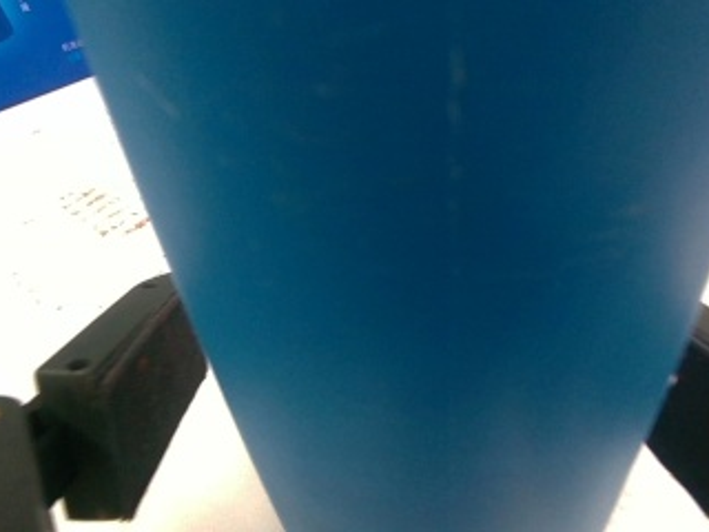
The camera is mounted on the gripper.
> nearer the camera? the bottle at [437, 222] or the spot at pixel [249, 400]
bottle at [437, 222]
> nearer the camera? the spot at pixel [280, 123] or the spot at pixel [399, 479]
spot at pixel [280, 123]
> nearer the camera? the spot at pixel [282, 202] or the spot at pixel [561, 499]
spot at pixel [282, 202]
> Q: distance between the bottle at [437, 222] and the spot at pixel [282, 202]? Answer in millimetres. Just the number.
14
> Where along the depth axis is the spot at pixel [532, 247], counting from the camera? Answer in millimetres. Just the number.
45
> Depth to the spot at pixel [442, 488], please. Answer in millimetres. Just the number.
63
